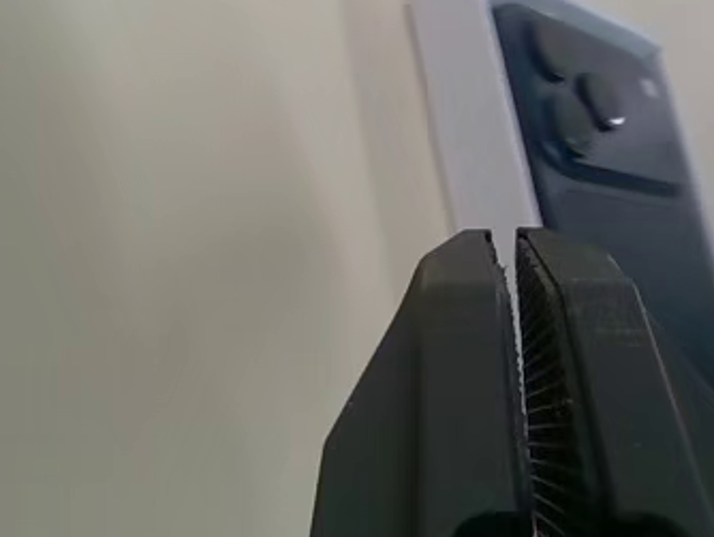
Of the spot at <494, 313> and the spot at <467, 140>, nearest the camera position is the spot at <494, 313>.
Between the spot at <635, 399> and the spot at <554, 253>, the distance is twenty-three millimetres.
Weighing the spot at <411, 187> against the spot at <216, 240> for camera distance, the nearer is the spot at <216, 240>.
